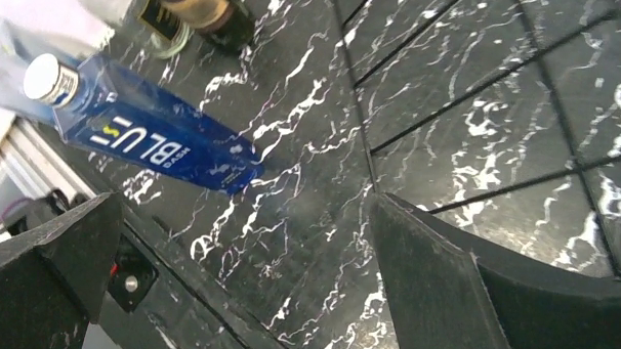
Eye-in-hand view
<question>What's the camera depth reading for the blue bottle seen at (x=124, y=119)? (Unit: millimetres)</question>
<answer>Approx. 349mm</answer>
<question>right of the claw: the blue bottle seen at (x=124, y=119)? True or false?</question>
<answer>False</answer>
